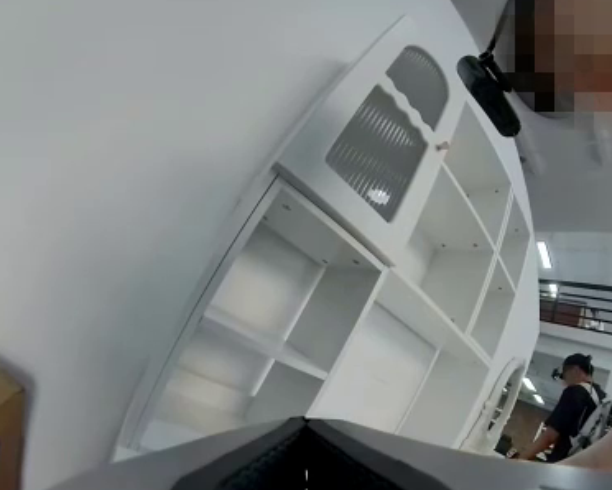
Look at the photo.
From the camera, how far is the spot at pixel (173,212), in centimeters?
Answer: 53.9 centimeters
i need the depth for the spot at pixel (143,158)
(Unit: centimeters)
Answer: 51.5 centimeters
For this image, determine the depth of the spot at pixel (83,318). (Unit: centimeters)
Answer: 43.1 centimeters
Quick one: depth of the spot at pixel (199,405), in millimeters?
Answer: 481 millimeters
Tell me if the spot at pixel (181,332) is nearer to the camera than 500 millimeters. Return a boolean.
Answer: True
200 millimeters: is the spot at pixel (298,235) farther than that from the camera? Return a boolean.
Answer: True
